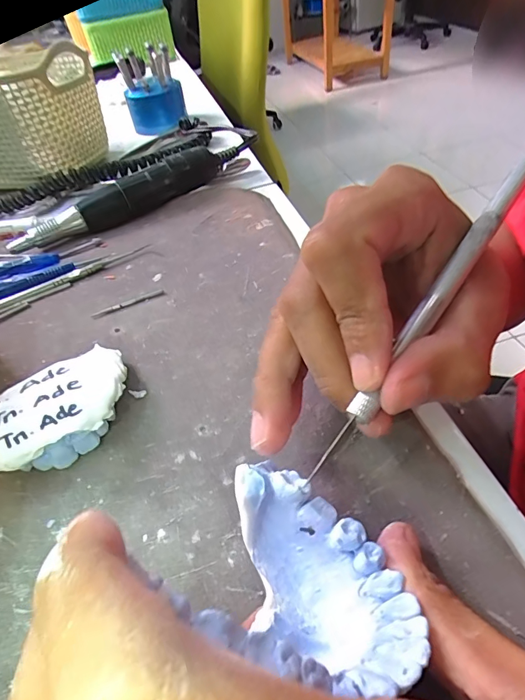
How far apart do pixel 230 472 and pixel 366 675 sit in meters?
0.08

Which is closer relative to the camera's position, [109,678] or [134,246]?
[109,678]

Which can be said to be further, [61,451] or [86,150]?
[86,150]

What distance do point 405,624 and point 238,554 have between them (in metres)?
0.06

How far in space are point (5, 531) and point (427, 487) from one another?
6.01 inches

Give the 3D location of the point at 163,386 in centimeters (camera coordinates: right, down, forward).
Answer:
(-4.5, 1.7, 19.7)

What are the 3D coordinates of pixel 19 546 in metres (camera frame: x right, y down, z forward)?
(-0.086, 0.070, 0.152)

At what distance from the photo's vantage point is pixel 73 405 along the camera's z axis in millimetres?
168

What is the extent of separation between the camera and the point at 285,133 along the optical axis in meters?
2.39

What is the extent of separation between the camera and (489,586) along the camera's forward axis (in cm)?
12.5

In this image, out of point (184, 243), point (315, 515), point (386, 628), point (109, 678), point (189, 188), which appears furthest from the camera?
point (189, 188)

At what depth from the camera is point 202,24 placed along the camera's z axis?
1.13 meters

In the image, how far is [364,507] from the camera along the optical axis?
14.6 centimetres

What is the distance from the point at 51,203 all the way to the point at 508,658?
0.39 meters

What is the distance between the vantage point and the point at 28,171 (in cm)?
34.3

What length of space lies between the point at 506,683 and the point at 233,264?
0.22m

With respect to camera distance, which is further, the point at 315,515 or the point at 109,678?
the point at 315,515

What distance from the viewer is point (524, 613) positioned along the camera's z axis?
0.391 ft

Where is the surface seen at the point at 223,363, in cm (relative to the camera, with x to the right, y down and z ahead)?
(-1.8, 0.6, 20.1)

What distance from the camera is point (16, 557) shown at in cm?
14.9

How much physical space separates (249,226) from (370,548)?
0.22 meters

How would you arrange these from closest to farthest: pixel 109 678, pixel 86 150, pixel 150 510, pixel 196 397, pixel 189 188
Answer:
pixel 109 678 → pixel 150 510 → pixel 196 397 → pixel 189 188 → pixel 86 150

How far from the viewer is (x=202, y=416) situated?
0.594 feet
